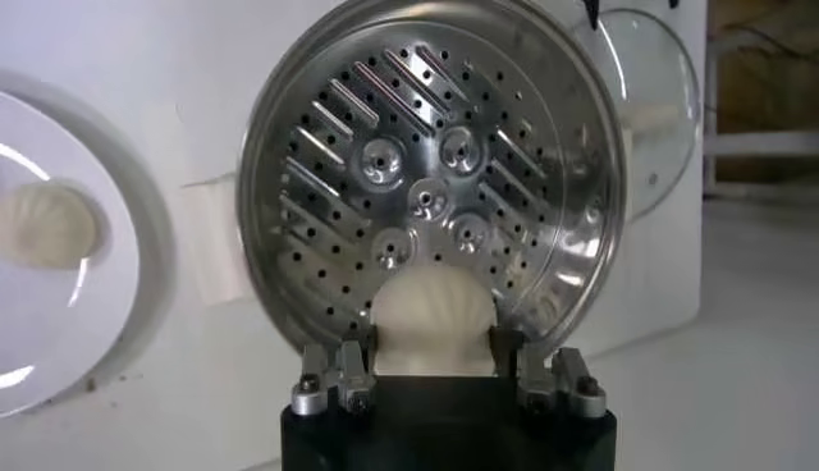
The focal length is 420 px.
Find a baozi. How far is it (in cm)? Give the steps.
Pixel: (46, 216)
Edges: (48, 182), (48, 268)
Span in pixels = 268 - 182 = 86 px
True span: about 8.3 cm
Distance from the camera = focal length * true span / span in pixels = 420 * 8.3 / 86 = 40.5 cm
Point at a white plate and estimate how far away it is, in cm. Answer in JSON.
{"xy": [64, 307], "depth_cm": 41.3}
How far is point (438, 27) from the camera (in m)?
0.332
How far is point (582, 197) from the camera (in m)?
0.381
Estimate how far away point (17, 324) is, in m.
0.406
